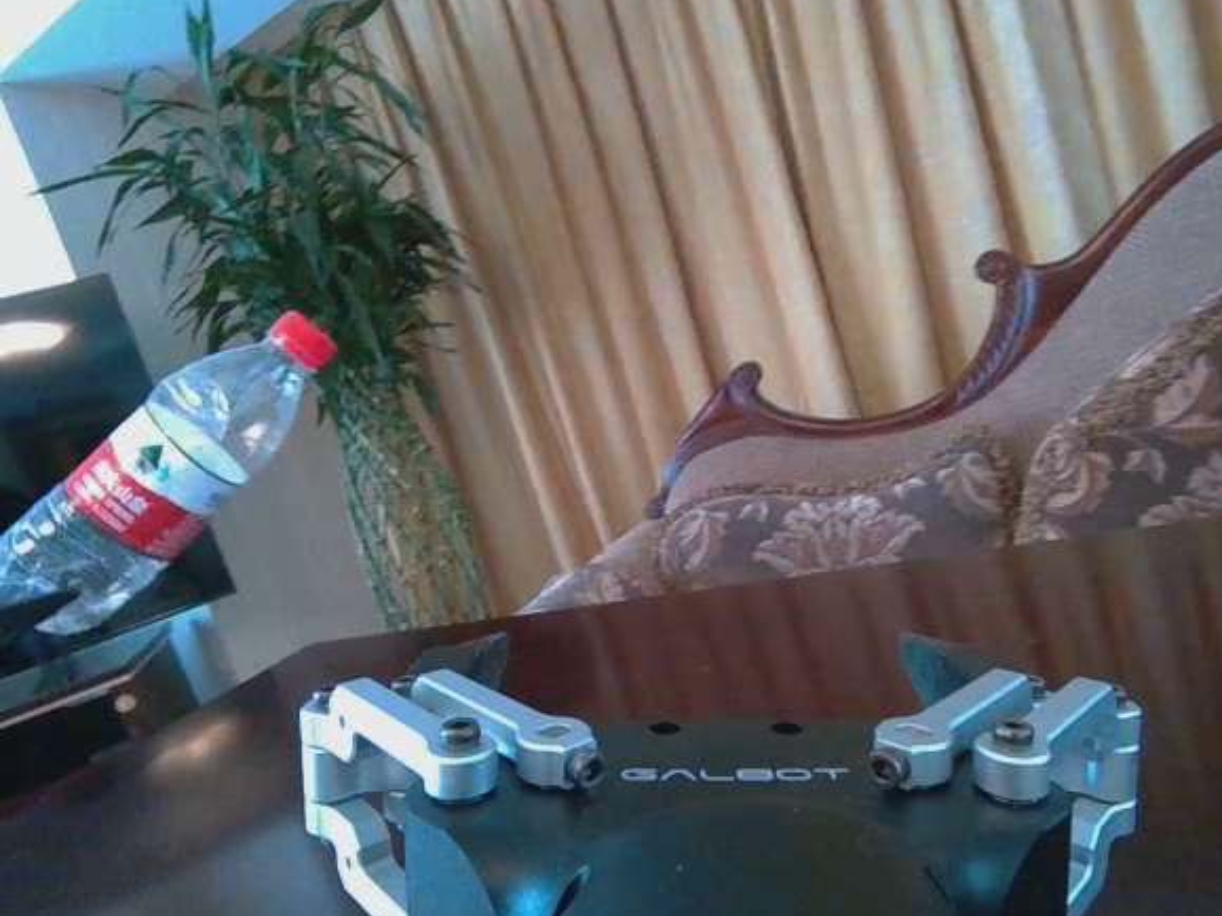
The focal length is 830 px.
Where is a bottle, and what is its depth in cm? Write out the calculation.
Pixel: (100, 537)
Edges: (39, 594), (315, 326)
Size in the image = √((315 - 39)² + (594 - 326)²) = 385 px
Actual size ≈ 19.6 cm
Distance = focal length × actual size / size in the image = 830 × 19.6 / 385 = 42.3 cm
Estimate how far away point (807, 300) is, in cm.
224.3
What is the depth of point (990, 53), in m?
1.926
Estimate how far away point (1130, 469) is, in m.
1.277
